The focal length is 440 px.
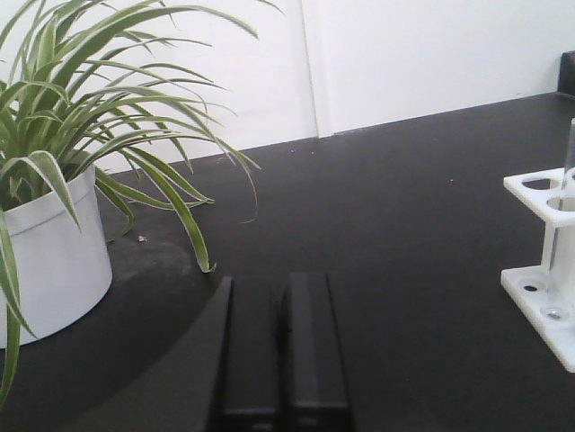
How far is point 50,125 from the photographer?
0.371 meters

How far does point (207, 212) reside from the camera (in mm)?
589

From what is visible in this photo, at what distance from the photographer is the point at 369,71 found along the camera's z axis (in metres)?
0.771

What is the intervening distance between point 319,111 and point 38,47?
0.469m

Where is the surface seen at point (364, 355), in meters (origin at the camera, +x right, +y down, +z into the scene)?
(0.016, 0.030, 0.085)

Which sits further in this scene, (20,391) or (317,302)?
(20,391)

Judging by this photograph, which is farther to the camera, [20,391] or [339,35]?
[339,35]

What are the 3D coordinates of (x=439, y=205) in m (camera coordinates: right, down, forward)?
(0.184, 0.010, 0.508)

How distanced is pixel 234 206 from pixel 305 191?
0.097 m

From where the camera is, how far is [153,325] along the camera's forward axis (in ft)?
1.295

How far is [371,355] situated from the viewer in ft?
0.280

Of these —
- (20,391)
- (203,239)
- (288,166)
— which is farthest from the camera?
(288,166)

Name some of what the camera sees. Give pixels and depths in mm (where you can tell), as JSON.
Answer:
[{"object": "potted plant", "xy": [99, 108], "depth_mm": 391}, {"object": "tube", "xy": [569, 171]}, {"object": "rack", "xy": [549, 236], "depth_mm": 346}, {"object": "black table", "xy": [403, 180], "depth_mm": 584}]

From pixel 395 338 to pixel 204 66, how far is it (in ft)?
1.846

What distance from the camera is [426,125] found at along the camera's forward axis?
76.5 cm

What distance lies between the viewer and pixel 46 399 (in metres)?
0.336

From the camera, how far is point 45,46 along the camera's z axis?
41.6 cm

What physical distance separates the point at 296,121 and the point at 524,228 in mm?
444
